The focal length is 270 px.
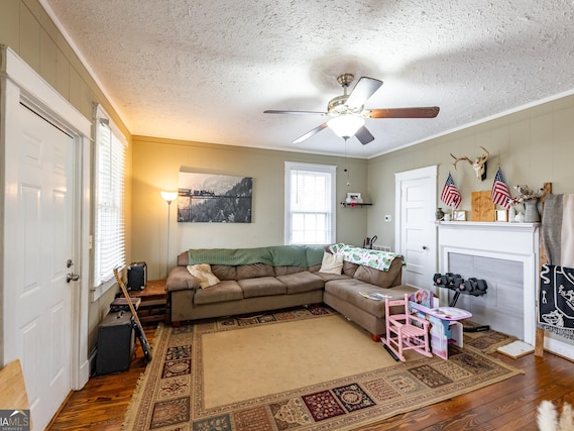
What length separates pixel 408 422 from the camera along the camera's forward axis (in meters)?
1.82

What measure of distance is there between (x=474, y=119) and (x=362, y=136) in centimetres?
179

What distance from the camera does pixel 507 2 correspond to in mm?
1573

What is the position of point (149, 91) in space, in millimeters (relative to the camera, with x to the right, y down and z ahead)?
(-1378, -1247, 2708)

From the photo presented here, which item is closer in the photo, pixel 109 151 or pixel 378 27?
pixel 378 27

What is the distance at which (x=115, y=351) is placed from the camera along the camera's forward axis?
2363mm

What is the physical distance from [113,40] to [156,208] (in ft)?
8.64

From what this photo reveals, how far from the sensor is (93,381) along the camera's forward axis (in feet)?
7.42

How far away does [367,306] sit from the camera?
3068mm

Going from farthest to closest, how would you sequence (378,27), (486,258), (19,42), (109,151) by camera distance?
(486,258) > (109,151) > (378,27) > (19,42)

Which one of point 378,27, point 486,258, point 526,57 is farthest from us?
point 486,258

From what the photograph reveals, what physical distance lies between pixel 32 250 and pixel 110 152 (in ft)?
5.03

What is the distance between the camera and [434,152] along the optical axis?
13.4 feet

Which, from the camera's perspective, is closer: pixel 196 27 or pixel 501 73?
pixel 196 27

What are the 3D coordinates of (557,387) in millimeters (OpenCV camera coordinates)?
(2223, 1410, 2193)

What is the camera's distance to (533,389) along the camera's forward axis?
2165mm

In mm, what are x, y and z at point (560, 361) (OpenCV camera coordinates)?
(2646, 1415, 2581)

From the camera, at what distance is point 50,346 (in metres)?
1.84

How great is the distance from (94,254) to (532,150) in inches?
180

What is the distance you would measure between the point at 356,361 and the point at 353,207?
3.29m

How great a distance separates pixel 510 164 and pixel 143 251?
5.06 meters

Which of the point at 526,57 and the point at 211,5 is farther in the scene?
the point at 526,57

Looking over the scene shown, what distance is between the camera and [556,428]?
69.2 inches
